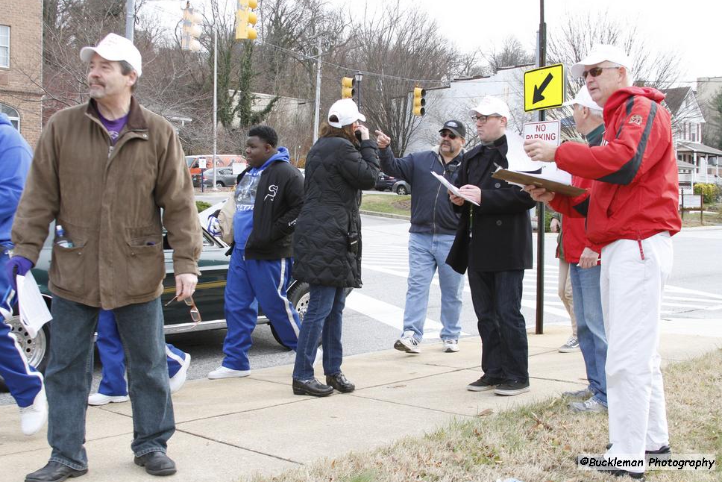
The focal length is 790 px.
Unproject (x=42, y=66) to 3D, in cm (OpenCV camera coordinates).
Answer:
(-1103, -603, 2724)

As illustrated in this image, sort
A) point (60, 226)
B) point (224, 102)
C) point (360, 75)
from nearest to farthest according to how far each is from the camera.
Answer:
point (60, 226) → point (360, 75) → point (224, 102)

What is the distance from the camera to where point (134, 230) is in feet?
12.7

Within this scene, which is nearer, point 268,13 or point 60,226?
point 60,226

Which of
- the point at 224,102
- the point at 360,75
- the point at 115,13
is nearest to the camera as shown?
the point at 360,75

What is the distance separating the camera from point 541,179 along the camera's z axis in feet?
14.3

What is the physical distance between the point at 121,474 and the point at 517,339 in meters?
2.99

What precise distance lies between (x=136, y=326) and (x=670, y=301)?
10940mm

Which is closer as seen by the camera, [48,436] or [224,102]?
[48,436]

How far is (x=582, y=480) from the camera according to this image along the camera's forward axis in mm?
3974

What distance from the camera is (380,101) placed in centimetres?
5692

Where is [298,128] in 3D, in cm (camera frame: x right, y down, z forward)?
(-400, -721, 5055)

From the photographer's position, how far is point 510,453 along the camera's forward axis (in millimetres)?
4302

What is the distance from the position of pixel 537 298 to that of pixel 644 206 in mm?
5081

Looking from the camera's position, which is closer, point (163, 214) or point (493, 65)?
point (163, 214)

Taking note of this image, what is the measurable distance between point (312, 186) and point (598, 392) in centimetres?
247

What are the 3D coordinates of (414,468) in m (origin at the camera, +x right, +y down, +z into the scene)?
(0.27, 1.15, 3.98)

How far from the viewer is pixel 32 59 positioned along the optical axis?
31.0 m

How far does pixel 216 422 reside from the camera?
505 cm

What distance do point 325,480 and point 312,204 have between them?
96.3 inches

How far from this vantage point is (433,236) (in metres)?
7.80

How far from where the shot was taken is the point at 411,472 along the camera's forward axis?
3.95 m

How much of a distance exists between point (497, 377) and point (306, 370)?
57.3 inches
